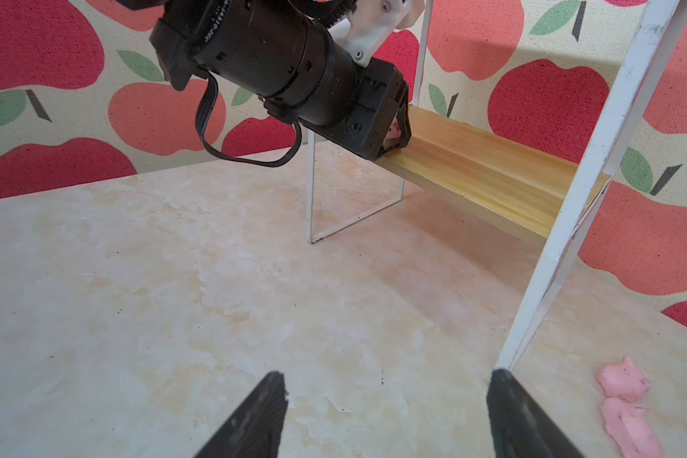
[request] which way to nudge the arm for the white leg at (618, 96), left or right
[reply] right
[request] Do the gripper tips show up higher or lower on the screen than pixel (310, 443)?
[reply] Higher.
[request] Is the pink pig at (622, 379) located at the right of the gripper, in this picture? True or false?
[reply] True.
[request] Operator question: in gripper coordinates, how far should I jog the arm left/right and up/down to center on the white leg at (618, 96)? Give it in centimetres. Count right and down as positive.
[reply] 13.8, -5.7
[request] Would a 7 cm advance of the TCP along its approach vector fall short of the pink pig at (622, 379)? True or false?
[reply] True.
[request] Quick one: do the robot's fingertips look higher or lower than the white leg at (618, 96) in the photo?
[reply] Lower.
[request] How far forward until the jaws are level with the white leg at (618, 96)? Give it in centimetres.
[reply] 12.8
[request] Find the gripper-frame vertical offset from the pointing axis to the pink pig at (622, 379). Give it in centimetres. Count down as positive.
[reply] 19.3
